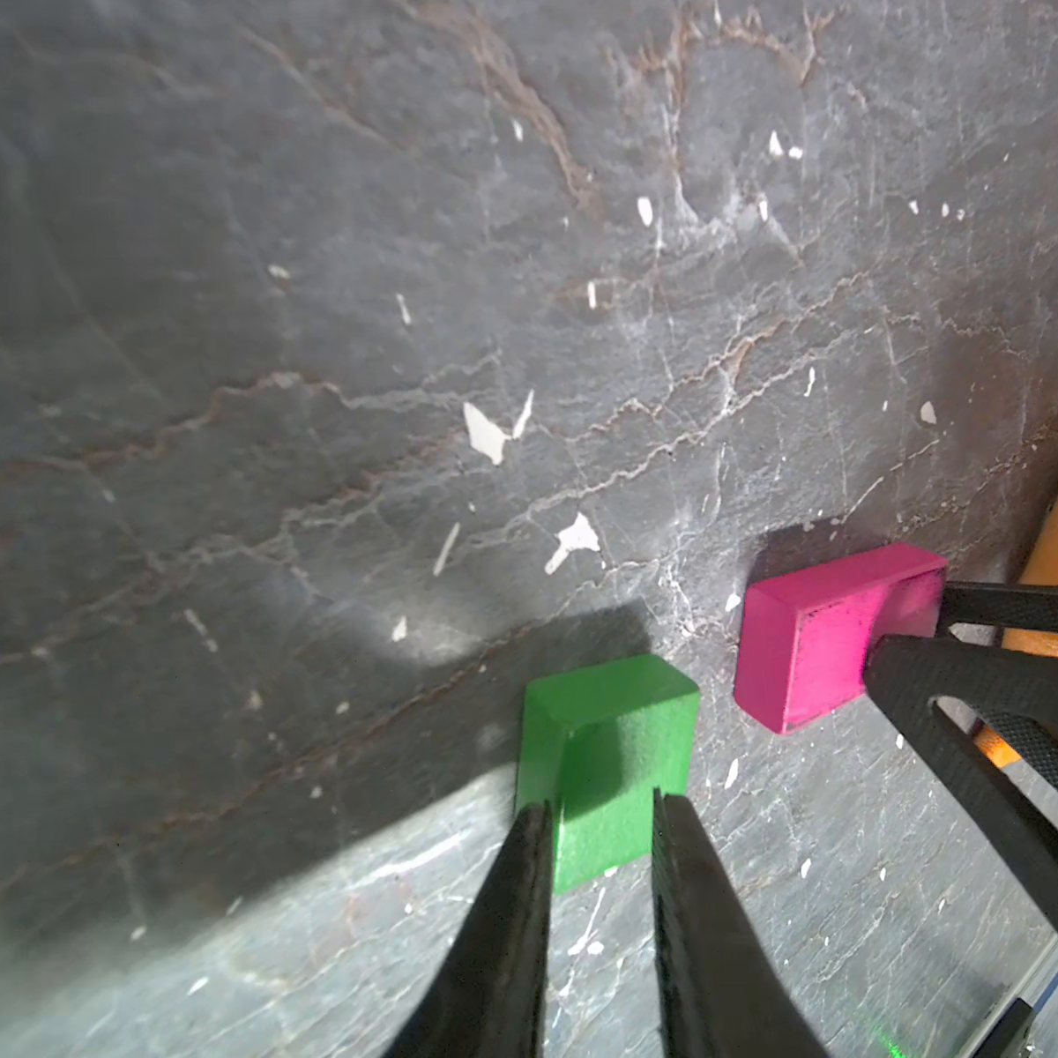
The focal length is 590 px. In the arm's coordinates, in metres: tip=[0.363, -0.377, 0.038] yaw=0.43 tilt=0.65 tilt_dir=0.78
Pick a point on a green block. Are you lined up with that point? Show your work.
Green block: pixel (607, 733)
Going straight down, the gripper lands at: (593, 830)
Gap right in the picture: about 0.003 m
Gap up in the picture: about 0.016 m
Picture right, in the arm's axes = (cos(yaw), sin(yaw)) = (cos(0.43), sin(0.43)) = (0.909, 0.417)
Picture up, in the arm's axes = (-sin(yaw), cos(yaw)) = (-0.417, 0.909)
Move = gap right * picture right + gap up * picture up = 0.003 * (0.909, 0.417) + 0.016 * (-0.417, 0.909) = (-0.004, 0.016) m
Goal = tip + move = (0.363, -0.377) + (-0.004, 0.016) = (0.359, -0.361) m
Distance to move = sqrt((-0.004)^2 + 0.016^2) = 0.016 m
Lined up (within 0.02 m)? 0.016 < 0.02, so yes
